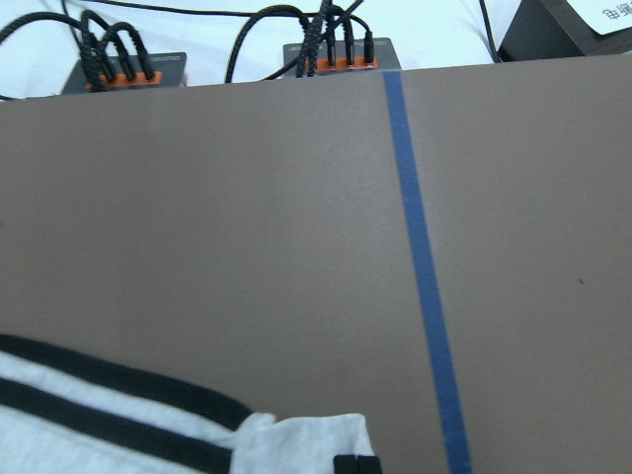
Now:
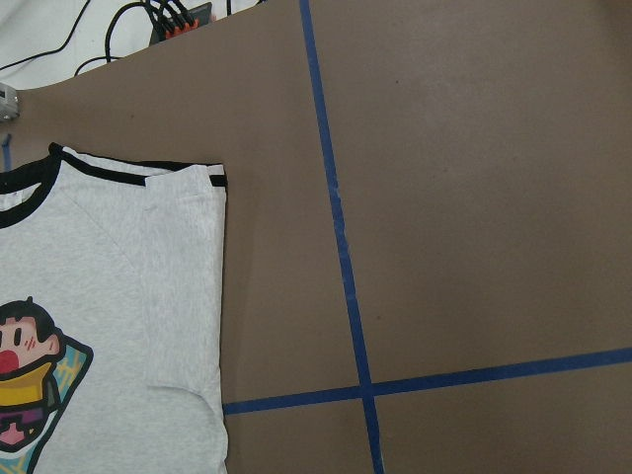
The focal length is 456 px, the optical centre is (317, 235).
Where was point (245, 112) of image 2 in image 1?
[263, 270]
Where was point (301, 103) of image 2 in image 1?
[387, 279]
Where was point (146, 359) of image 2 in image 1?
out of view
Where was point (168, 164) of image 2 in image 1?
[62, 354]
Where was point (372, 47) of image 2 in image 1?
[525, 205]
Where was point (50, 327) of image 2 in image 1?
out of view
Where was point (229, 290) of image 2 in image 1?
out of view
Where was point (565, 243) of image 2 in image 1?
out of view
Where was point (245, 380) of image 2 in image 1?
out of view
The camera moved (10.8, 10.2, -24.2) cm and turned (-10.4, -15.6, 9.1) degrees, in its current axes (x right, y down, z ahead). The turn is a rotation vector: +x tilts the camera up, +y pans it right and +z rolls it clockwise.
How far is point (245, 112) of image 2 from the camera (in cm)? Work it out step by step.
Match in image 1: (263, 270)
Lens distortion: small
With the camera's turn undone = (263, 270) rotated by (10.4, 15.6, -9.1) degrees = (387, 185)
Shift in x = 387 - 245 = 142 px
Pixels from centre = 387 - 317 = 70 px
Depth = (focal length · move right - pixels from centre · move ahead) / shift = (456 · 10.8 - 70 · (-24.2)) / 142 = (4924.8 - (-1694)) / 142 = 6618.8 / 142 = 46.6 cm
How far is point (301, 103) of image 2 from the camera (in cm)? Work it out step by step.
Match in image 1: (387, 279)
Lens distortion: small
With the camera's turn undone = (387, 279) rotated by (10.4, 15.6, -9.1) degrees = (523, 173)
Shift in x = 523 - 301 = 222 px
Pixels from centre = 523 - 317 = 206 px
Depth = (focal length · move right - pixels from centre · move ahead) / shift = (456 · 10.8 - 206 · (-24.2)) / 222 = (4924.8 - (-4985.2)) / 222 = 9910 / 222 = 44.6 cm
